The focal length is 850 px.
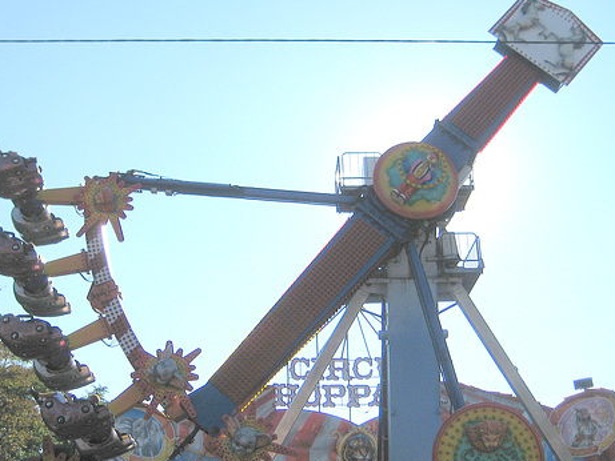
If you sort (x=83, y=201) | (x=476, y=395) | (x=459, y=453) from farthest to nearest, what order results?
(x=476, y=395), (x=83, y=201), (x=459, y=453)

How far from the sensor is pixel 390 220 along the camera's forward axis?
19934mm

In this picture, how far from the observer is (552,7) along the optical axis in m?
21.8

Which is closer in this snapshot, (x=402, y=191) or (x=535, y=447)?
(x=535, y=447)

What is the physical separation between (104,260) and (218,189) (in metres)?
3.32

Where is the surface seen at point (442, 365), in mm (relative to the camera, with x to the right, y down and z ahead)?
(2905, 2922, 18278)

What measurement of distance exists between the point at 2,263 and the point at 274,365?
5.90 metres

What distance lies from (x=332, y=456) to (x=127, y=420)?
6756mm

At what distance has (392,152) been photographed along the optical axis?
20.4 meters

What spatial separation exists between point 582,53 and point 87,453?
49.6 feet

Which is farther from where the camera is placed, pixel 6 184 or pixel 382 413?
pixel 382 413

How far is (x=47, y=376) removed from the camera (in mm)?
17185

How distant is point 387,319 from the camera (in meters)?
21.2

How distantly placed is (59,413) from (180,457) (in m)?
12.6

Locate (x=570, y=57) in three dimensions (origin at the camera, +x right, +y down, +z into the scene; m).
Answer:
(6.56, -4.31, 21.52)

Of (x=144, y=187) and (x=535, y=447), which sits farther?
(x=144, y=187)

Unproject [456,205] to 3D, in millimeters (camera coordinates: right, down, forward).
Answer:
(4014, -658, 22957)

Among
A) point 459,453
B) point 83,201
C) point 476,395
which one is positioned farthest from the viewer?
point 476,395

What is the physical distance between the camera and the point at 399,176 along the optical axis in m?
20.1

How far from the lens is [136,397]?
16642 millimetres

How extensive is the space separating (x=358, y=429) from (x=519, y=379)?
378 inches

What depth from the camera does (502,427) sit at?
50.7 ft

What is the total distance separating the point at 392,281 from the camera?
70.6 feet
